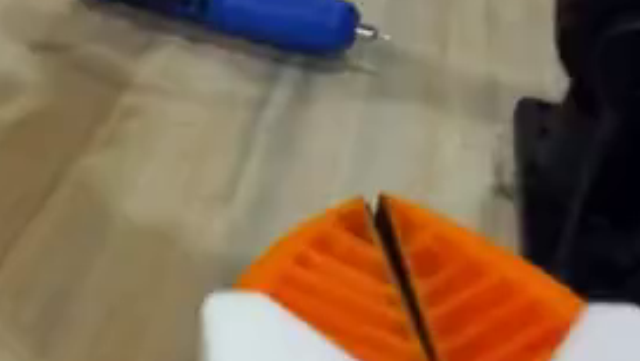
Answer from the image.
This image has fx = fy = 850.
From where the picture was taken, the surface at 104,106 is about 20 in away.
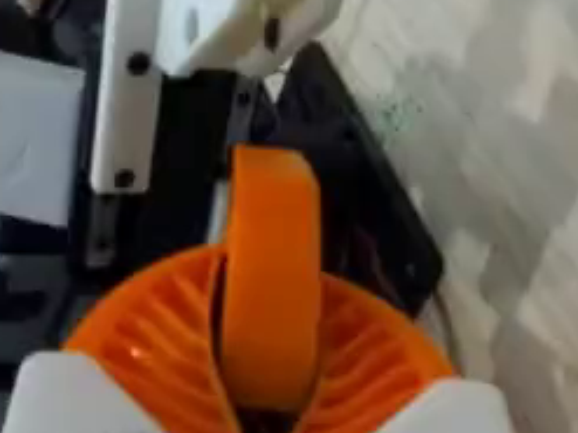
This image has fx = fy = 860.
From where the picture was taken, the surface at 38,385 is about 6 in away.
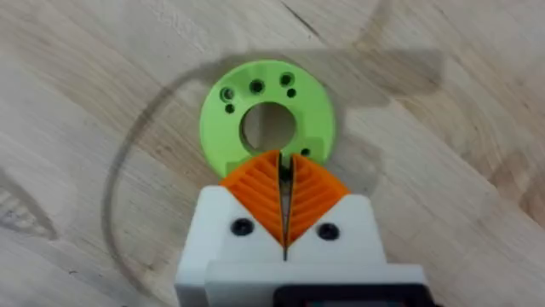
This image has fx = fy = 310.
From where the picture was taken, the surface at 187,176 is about 9 in away.
